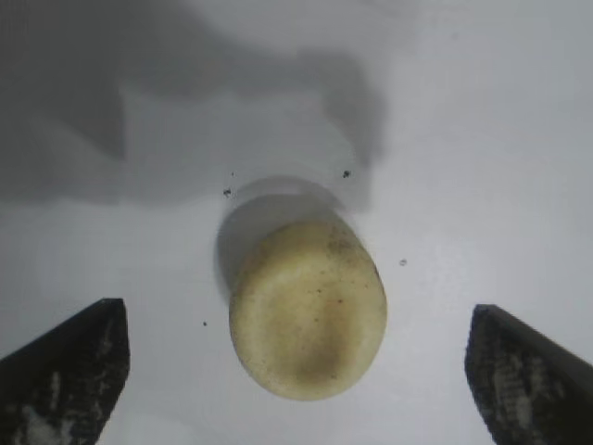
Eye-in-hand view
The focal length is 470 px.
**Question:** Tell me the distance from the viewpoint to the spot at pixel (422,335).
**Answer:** I'd say 7.7 inches.

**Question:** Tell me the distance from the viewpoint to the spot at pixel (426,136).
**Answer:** I'd say 7.3 inches.

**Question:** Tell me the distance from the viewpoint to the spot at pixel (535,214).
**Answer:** I'd say 7.5 inches.

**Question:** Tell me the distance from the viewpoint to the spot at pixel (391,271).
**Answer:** I'd say 7.6 inches.

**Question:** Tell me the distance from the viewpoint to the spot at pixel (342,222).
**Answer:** I'd say 7.4 inches.

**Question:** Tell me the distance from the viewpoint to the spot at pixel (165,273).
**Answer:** I'd say 7.5 inches.

